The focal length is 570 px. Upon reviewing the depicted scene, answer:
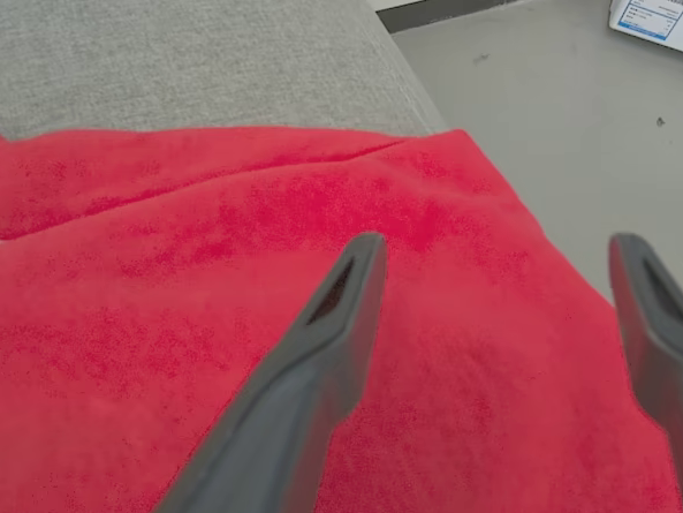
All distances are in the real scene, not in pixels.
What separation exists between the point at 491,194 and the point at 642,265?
0.096 m

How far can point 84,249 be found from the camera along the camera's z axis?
0.156 metres

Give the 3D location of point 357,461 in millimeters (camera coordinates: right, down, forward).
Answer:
(4, 47, 136)

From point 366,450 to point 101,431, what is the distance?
5.5 cm

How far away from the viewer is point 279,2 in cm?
25.9

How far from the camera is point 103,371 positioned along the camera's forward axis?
0.143 meters

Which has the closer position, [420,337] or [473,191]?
[420,337]

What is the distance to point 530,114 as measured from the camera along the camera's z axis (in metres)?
0.707

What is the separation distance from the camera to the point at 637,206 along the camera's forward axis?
1.937 ft

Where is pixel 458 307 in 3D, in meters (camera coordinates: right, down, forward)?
(0.033, 0.014, 0.158)

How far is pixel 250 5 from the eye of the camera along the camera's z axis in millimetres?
253

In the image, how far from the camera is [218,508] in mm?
68

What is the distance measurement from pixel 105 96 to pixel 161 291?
96 millimetres

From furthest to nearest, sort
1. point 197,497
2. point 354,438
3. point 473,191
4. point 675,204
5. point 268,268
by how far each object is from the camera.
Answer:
point 675,204, point 473,191, point 268,268, point 354,438, point 197,497

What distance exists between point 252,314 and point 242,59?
0.408 feet

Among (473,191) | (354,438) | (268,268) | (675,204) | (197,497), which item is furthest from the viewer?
(675,204)

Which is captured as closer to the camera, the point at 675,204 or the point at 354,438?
the point at 354,438

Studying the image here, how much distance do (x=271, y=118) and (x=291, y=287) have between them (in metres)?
0.086

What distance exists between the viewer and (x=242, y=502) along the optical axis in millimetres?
68

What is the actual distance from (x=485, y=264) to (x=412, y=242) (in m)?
0.023

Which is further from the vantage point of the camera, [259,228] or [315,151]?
[315,151]

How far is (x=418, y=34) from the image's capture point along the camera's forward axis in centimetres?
76.8

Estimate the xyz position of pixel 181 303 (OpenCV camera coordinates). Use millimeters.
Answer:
(-37, 11, 151)
